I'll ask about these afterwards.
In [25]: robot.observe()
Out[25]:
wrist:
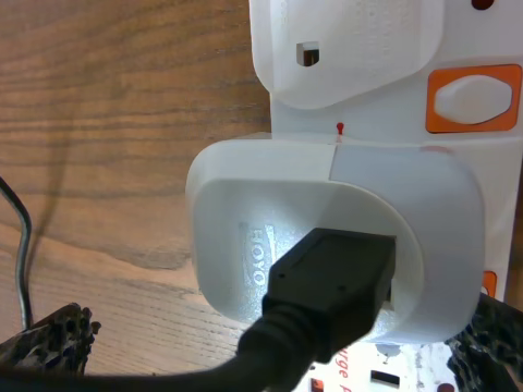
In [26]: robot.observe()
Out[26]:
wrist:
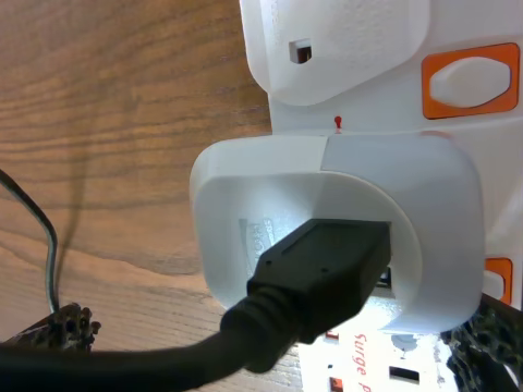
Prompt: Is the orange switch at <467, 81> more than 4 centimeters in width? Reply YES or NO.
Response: NO

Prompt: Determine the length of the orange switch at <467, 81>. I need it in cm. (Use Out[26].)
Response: About 2.1 centimeters

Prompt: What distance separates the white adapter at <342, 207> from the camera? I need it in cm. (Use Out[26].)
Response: About 6.9 centimeters

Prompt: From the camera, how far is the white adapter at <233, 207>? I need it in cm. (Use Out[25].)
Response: About 8.2 centimeters

